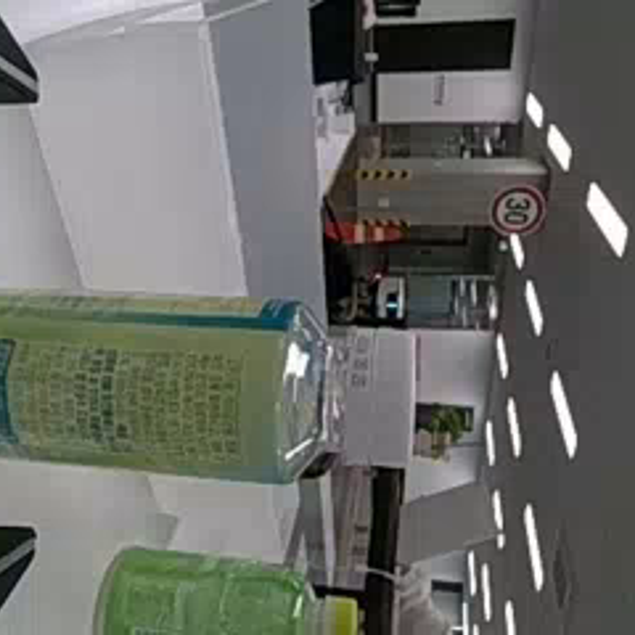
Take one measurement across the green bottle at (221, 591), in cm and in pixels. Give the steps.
Physical size ≈ 12.3 cm
Edges: (101, 591), (310, 591)
Size in pixels = 310 - 101 = 209 px
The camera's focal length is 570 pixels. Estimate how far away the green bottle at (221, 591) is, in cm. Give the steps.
Depth = focal length * physical size / size in pixels = 570 * 12.3 / 209 = 33.5 cm
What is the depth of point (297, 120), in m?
0.514
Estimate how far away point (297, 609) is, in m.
0.326
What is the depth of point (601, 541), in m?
4.979
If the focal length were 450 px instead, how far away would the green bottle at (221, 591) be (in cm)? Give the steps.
Depth = focal length * physical size / size in pixels = 450 * 12.3 / 209 = 26.5 cm
